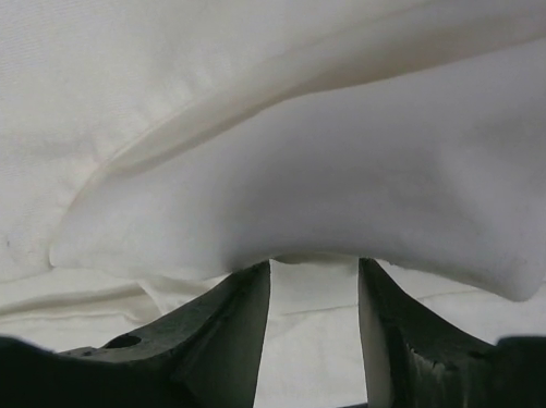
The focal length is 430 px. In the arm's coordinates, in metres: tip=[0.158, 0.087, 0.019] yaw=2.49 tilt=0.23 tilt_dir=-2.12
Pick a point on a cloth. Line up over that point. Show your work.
Cloth: at (190, 118)
Going straight down, the gripper lands at: (314, 244)
Offset right in the picture ≈ -0.036 m
Offset up in the picture ≈ 0.051 m
Picture right, in the arm's axes = (cos(yaw), sin(yaw)) = (cos(2.49), sin(2.49)) = (-0.795, 0.606)
Picture up, in the arm's axes = (-sin(yaw), cos(yaw)) = (-0.606, -0.795)
Move = offset right × picture right + offset up × picture up = -0.036 × (-0.795, 0.606) + 0.051 × (-0.606, -0.795) = (-0.002, -0.062) m
New position = tip + move = (0.158, 0.087) + (-0.002, -0.062) = (0.156, 0.025) m
Distance to move = √((-0.002)² + (-0.062)²) = 0.062 m
Lined up before moving (within 0.02 m)? 0.062 ≥ 0.02, so no
